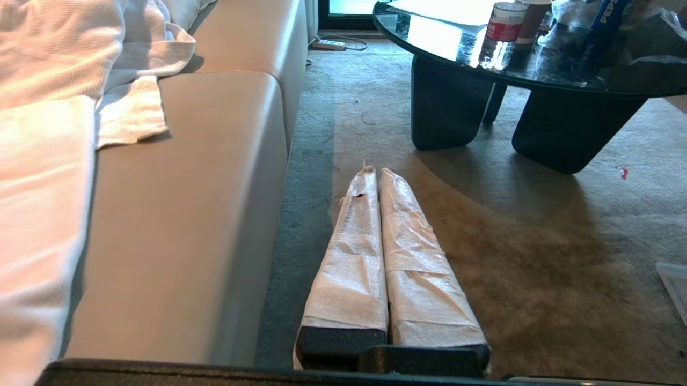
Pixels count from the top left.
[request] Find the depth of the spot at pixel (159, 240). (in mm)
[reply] 387 millimeters
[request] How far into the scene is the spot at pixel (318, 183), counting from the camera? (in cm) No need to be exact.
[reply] 112 centimeters
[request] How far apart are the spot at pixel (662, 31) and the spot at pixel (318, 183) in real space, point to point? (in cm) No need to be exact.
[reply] 100 centimeters
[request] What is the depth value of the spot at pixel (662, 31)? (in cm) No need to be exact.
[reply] 89 centimeters
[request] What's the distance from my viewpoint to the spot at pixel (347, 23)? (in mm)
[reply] 2180 millimeters
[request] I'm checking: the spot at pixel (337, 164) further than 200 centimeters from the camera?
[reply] no
